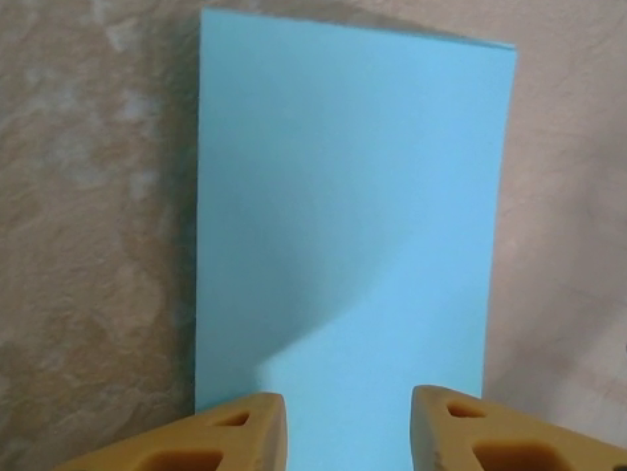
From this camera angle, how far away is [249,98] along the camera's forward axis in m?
0.074

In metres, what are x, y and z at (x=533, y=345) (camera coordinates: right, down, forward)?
(0.089, 0.044, 0.205)

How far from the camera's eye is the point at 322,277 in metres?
0.090

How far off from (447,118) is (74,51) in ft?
0.208

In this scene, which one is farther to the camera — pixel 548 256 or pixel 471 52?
pixel 548 256

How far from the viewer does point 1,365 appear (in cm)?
6.8

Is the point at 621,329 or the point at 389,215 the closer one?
the point at 389,215

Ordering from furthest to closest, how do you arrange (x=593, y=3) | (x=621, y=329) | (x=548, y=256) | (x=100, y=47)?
1. (x=621, y=329)
2. (x=548, y=256)
3. (x=593, y=3)
4. (x=100, y=47)

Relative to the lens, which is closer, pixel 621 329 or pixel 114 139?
pixel 114 139

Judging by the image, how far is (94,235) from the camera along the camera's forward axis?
0.072m

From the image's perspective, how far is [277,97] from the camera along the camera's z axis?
0.075 metres

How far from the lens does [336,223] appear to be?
8.8 cm

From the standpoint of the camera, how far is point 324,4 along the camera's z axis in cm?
8.6

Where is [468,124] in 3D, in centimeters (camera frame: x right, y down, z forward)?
(3.1, -2.2, 10.0)

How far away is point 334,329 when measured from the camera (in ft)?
0.313

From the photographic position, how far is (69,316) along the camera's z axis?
72mm

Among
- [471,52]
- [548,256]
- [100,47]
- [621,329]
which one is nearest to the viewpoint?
[100,47]

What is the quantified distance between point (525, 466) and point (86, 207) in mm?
70

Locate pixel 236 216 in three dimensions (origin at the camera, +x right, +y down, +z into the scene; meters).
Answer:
(-0.011, -0.003, 0.078)

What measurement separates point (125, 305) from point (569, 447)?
65mm

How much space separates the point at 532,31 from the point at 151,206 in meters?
0.114

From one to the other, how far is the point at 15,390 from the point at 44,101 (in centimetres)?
3.8
